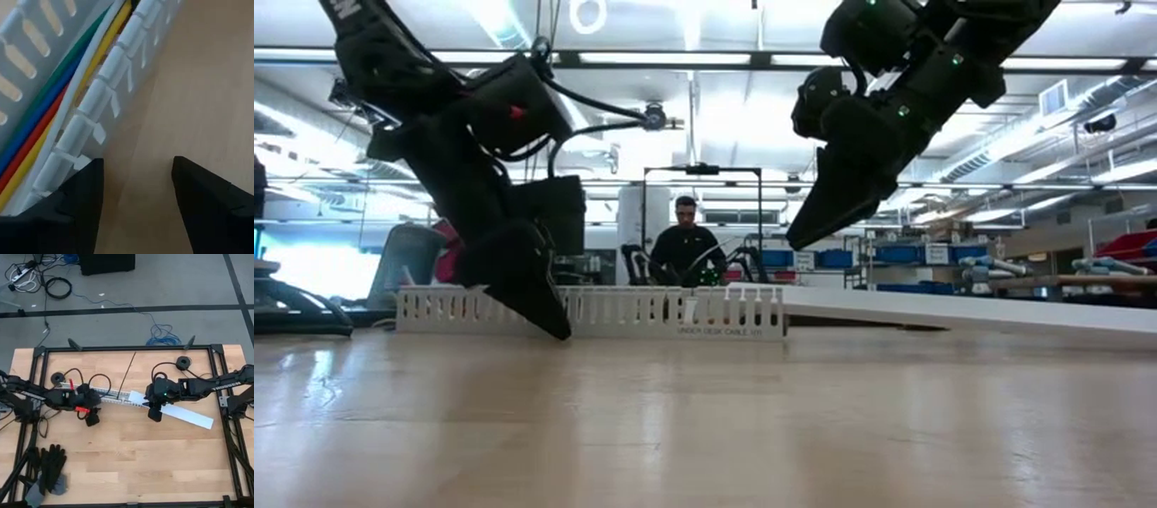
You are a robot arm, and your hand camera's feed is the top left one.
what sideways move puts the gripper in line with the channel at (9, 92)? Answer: left 6.4 centimetres
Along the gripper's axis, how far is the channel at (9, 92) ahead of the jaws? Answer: about 1.8 centimetres
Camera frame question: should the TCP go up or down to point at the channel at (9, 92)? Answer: up
